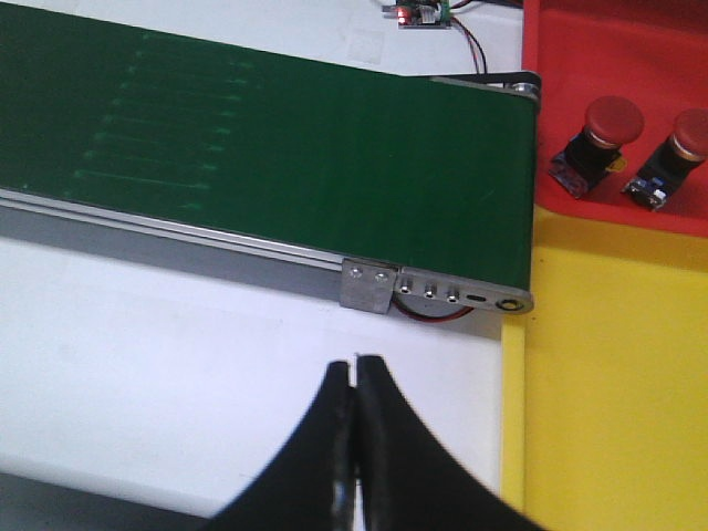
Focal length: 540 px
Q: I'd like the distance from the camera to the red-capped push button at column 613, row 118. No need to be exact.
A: Looks like 36 centimeters.
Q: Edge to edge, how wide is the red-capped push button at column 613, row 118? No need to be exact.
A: I'd put it at 4 centimeters.
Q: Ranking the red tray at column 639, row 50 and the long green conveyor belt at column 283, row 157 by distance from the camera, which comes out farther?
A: The red tray is the more distant one.
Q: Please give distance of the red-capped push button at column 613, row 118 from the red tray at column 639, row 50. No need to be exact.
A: They're about 19 centimeters apart.
